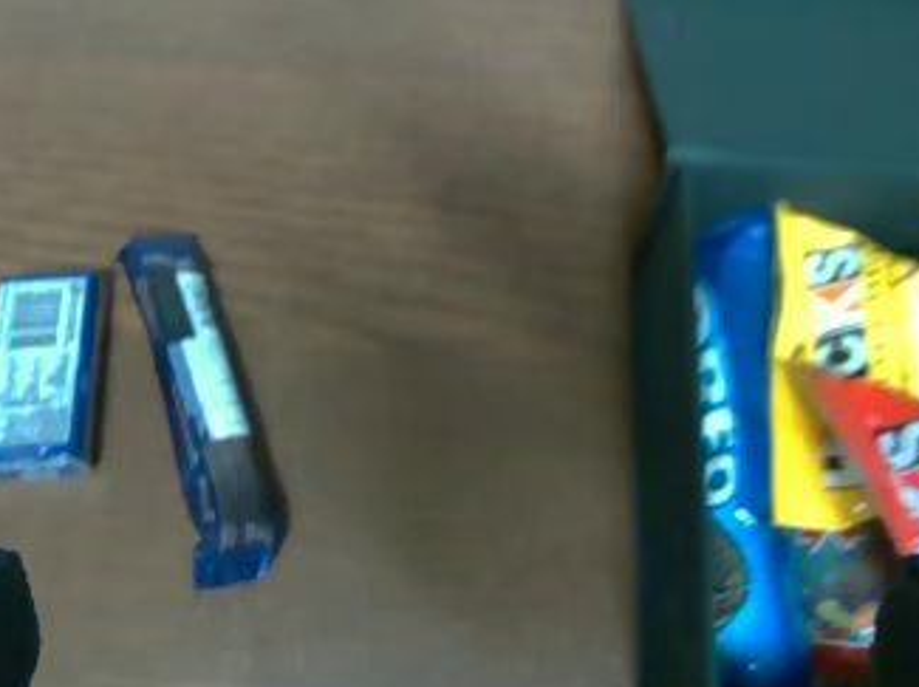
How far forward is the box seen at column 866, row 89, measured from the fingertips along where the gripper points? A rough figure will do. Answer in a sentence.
Looking down the gripper's axis, the fingertips are behind the box seen at column 866, row 89 by 29 centimeters.

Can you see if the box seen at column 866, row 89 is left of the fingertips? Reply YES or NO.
NO

